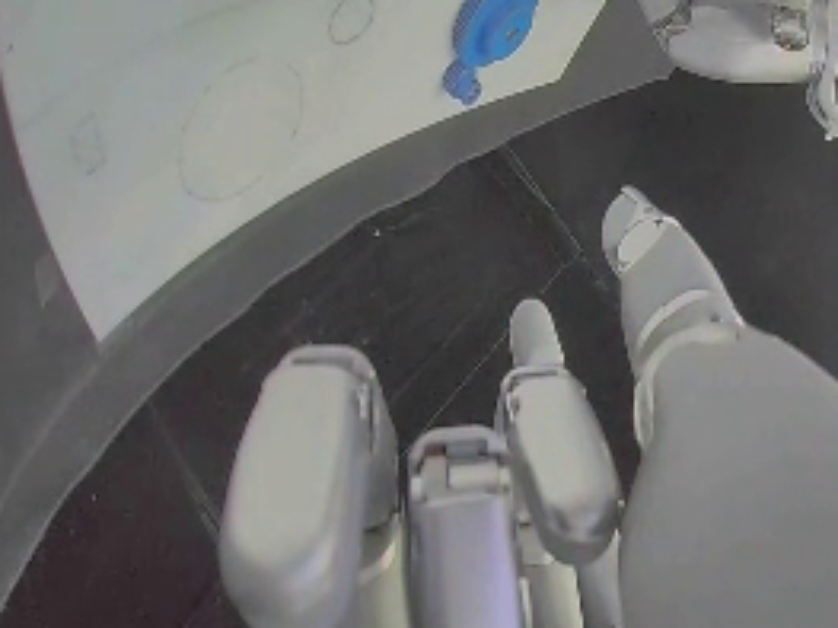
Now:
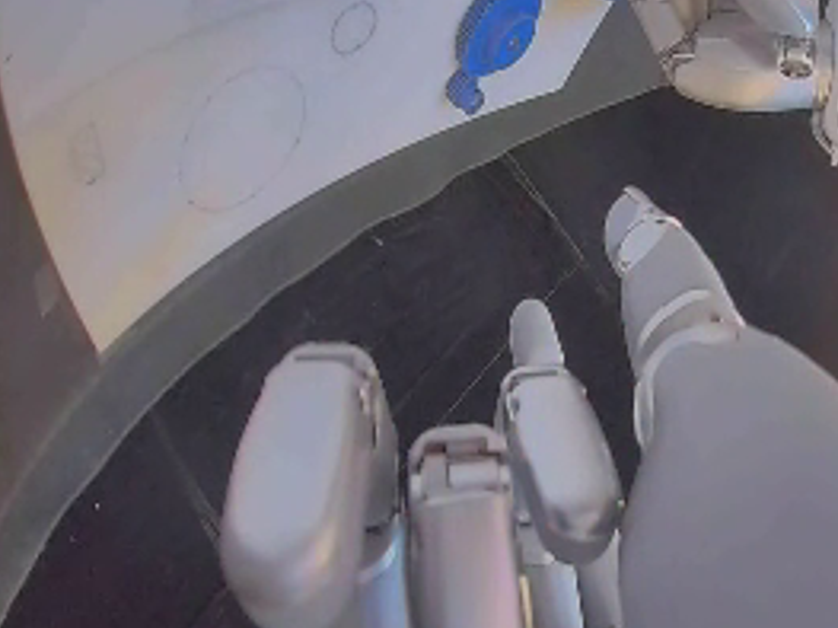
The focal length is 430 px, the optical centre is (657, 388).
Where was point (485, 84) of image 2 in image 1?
[483, 75]
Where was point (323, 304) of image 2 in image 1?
[321, 295]
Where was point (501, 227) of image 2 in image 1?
[499, 219]
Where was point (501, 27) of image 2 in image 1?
[499, 17]
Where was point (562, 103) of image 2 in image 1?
[560, 94]
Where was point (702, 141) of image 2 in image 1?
[700, 134]
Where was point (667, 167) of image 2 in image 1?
[665, 159]
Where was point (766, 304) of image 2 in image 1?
[764, 297]
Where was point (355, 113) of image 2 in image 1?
[352, 103]
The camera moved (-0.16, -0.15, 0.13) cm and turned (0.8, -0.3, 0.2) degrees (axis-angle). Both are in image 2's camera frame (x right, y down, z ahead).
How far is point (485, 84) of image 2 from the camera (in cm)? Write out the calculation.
Same point in image 1: (483, 75)
Lens distortion: too large to triangulate
Depth by eye ≈ 27.8 cm
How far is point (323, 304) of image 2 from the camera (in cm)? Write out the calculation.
Same point in image 1: (321, 295)
Lens distortion: too large to triangulate
Depth by eye ≈ 61.4 cm
